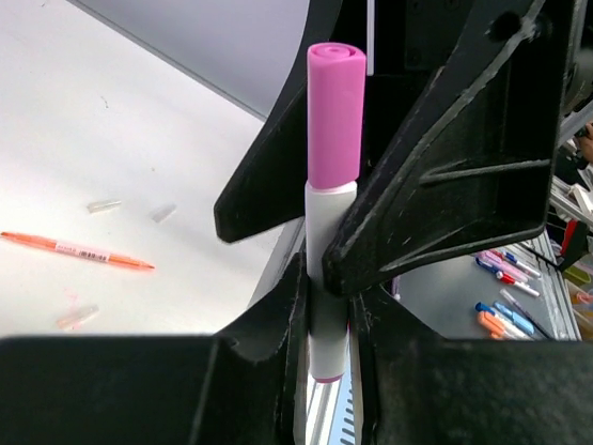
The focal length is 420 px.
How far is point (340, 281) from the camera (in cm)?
10.0
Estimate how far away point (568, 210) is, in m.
1.268
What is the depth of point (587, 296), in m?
2.397
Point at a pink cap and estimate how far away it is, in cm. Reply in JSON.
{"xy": [336, 65], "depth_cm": 8.0}
